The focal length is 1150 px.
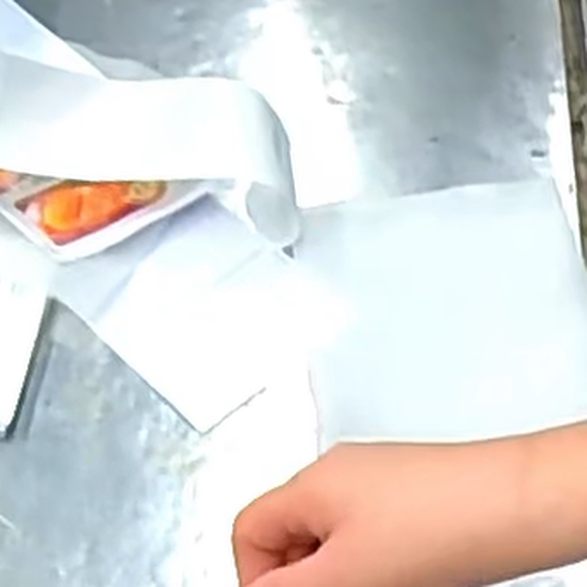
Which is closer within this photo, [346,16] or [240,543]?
[240,543]

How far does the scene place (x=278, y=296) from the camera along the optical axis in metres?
0.62

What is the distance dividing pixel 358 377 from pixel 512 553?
199mm

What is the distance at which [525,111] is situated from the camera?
27.94 inches

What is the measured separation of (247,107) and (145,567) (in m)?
0.25

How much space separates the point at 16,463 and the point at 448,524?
10.17 inches

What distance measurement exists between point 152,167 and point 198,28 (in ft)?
0.60

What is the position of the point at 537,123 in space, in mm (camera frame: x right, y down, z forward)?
(145, -100, 698)

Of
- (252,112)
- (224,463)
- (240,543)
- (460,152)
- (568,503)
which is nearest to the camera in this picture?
(568,503)

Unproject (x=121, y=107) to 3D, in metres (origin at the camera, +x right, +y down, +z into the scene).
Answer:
(-0.093, -0.100, 0.629)

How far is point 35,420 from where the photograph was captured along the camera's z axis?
1.893 ft

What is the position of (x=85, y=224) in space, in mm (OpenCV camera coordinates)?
(-118, -39, 651)

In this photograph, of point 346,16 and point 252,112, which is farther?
point 346,16

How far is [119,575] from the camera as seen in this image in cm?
51.4

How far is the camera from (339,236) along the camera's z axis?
2.098ft

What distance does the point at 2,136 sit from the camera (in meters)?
0.62

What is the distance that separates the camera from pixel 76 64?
2.459 feet

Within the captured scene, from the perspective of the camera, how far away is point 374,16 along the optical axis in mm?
778

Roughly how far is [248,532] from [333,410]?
0.13 m

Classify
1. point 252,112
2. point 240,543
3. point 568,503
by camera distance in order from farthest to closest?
point 252,112
point 240,543
point 568,503

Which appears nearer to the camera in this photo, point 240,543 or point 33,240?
point 240,543

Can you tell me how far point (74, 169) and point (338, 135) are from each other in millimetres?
168

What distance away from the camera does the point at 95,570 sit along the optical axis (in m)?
0.52
